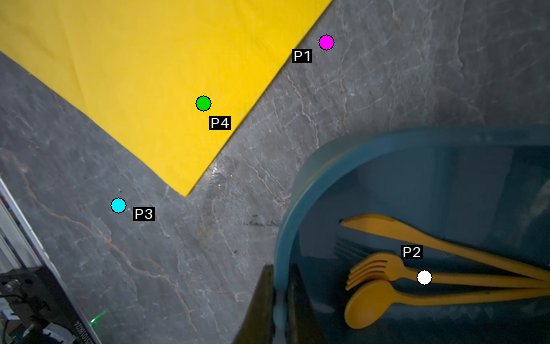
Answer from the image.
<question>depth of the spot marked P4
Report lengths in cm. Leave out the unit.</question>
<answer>14.4</answer>
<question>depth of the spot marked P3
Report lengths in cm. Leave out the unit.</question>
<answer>18.2</answer>
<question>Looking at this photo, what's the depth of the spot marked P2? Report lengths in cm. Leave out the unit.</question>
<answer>14.6</answer>
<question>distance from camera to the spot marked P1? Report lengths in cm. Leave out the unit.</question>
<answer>12.6</answer>
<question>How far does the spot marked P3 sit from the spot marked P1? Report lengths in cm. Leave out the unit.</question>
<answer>22.1</answer>
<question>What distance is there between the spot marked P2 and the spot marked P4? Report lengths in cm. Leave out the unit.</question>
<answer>20.7</answer>
